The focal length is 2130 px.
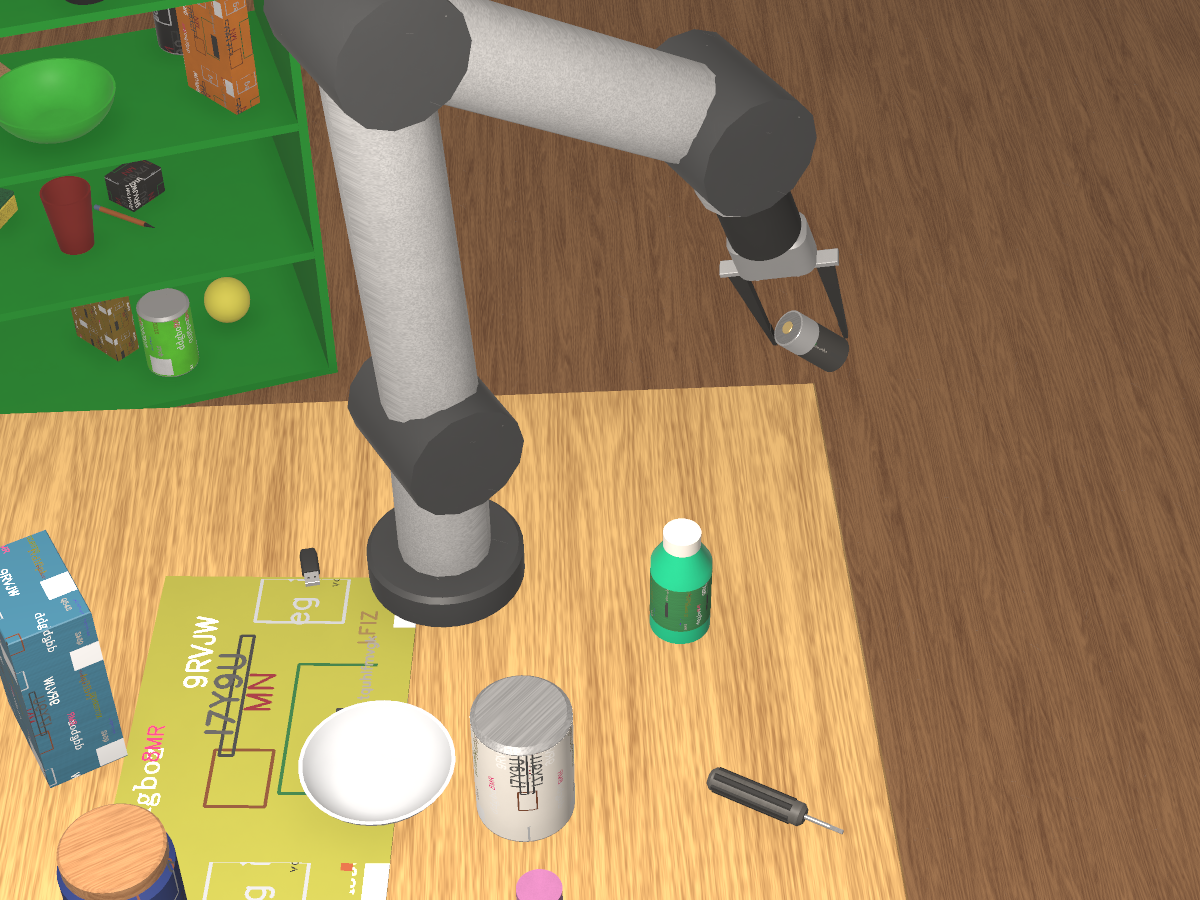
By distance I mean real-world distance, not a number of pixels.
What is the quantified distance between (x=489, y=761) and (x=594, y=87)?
0.480 metres

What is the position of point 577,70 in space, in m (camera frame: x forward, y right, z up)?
(1.452, -0.015, 0.258)

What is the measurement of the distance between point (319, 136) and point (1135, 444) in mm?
1412

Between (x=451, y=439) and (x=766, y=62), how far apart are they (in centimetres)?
218.0

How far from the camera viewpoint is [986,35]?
3.697 m

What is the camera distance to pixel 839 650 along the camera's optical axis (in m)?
1.712

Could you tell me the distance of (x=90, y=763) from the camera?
162.0 centimetres

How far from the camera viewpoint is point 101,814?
55.67 inches

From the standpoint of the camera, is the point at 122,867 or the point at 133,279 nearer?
the point at 122,867

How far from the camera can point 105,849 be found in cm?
139.3

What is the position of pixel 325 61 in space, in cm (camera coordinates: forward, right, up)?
(134.8, -17.4, 24.6)

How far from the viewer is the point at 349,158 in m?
1.436

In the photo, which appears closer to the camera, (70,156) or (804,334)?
(804,334)

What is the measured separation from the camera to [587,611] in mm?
1745

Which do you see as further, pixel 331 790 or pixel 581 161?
pixel 581 161

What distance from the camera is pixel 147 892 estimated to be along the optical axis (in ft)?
4.556

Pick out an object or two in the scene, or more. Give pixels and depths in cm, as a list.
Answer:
- bottle (680, 584): 167.0 cm
- can (523, 757): 150.5 cm

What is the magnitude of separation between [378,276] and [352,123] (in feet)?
0.439
